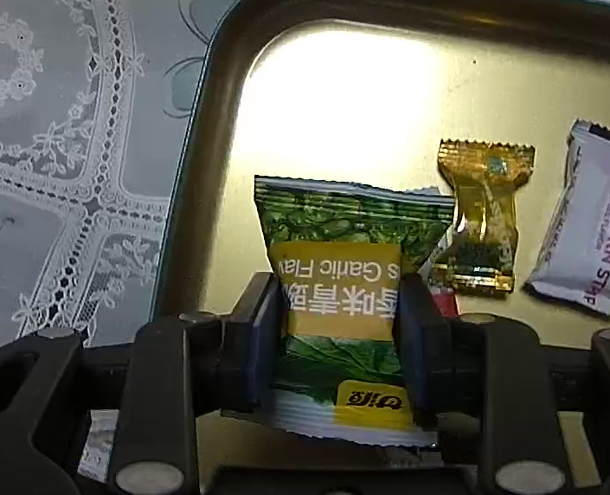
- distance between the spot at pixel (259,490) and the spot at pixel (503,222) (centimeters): 16.5
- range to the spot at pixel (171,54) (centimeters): 26.1
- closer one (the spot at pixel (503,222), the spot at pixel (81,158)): spot at pixel (503,222)
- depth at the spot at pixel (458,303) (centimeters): 22.1
